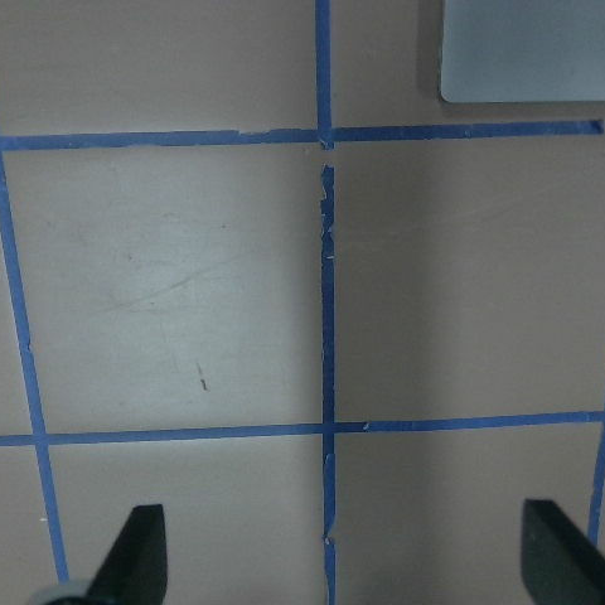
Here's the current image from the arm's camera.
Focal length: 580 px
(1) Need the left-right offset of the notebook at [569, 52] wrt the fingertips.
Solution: Right by 17.7 centimetres.
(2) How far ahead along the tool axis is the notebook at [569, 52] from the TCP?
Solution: 27.4 centimetres.
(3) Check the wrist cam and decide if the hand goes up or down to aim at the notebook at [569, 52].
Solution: Up.
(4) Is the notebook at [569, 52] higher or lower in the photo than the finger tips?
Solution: Higher.
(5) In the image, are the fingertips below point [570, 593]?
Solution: No.
